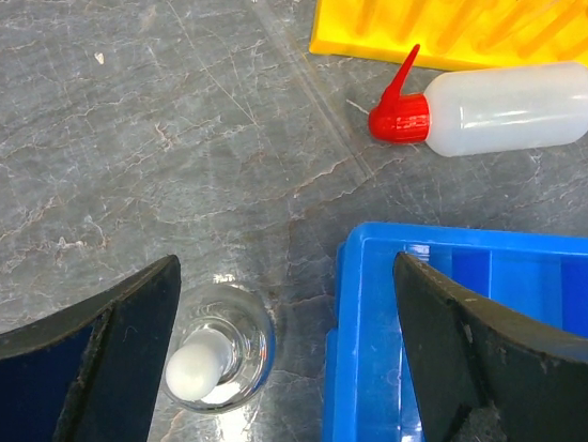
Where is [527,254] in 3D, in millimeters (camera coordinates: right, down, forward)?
(136, 19, 244)

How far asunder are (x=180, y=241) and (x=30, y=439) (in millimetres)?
253

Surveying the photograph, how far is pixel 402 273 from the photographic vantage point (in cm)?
13.8

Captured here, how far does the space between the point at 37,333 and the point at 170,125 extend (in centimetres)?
26.6

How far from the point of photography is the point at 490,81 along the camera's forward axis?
0.919 ft

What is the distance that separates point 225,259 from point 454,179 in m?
0.187

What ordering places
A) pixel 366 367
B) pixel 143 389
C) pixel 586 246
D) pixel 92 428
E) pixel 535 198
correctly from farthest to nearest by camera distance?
pixel 535 198
pixel 366 367
pixel 586 246
pixel 143 389
pixel 92 428

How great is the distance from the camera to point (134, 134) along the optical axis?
1.060 feet

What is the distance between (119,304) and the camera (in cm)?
9.8

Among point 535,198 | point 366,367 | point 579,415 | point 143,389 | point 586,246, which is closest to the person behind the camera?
point 579,415

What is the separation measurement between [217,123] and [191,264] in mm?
111

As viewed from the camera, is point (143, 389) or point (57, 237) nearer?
point (143, 389)

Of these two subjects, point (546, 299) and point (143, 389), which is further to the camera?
point (546, 299)

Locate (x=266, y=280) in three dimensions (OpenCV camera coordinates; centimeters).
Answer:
(-2.0, 4.4, 31.2)

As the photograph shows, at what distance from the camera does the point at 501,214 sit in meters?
0.321

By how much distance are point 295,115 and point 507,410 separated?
0.925 ft

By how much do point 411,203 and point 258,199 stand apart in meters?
0.117

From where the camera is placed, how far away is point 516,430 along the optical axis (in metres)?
0.071

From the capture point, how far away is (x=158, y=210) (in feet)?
1.038

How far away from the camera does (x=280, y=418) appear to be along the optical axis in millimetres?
300

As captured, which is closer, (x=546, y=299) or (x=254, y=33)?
(x=546, y=299)

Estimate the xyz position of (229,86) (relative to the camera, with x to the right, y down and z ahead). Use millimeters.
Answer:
(-51, -107, 329)

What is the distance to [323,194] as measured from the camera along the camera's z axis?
0.320 m
